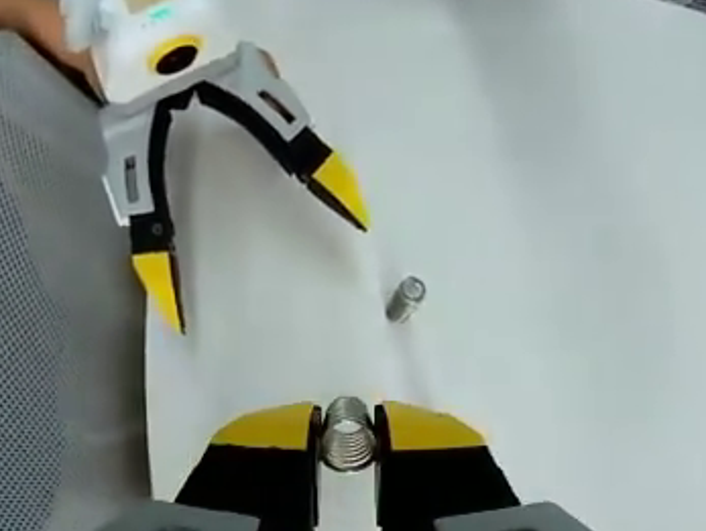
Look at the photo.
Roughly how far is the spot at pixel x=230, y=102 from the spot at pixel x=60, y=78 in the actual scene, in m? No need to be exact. Approx. 0.13 metres.
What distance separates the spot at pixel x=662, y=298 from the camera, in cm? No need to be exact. Approx. 30 centimetres.
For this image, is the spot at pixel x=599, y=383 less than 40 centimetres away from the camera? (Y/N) Y.
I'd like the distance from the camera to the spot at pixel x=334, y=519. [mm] Approx. 240 millimetres.
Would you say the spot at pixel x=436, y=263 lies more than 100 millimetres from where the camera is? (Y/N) Y.
